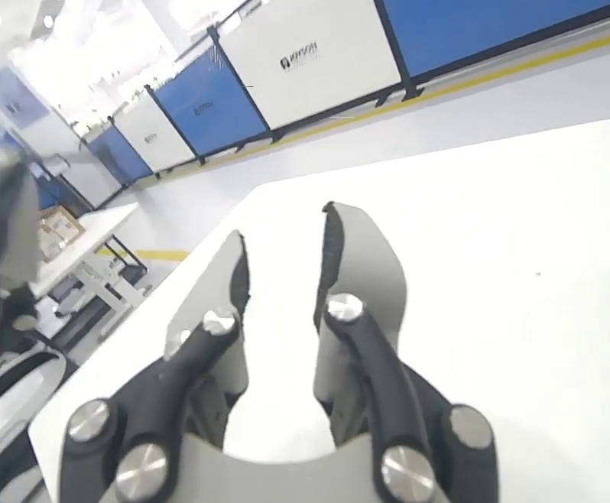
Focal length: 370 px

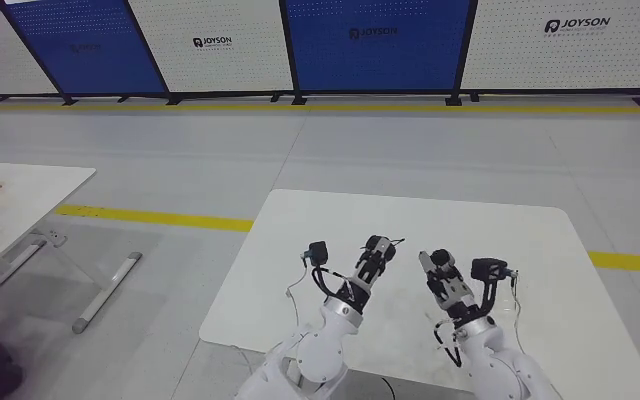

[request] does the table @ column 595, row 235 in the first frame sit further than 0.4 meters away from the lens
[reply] No
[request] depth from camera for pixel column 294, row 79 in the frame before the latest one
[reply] 2.73 meters
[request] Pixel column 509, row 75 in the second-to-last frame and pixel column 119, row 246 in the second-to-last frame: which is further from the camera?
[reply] Pixel column 119, row 246 in the second-to-last frame
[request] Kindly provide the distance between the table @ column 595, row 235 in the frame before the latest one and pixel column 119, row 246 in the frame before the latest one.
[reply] 2.48 meters
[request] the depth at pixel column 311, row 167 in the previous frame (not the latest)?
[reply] 2.34 meters
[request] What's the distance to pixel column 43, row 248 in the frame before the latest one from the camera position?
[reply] 1.46 meters
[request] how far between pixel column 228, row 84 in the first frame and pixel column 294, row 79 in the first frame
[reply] 0.69 meters
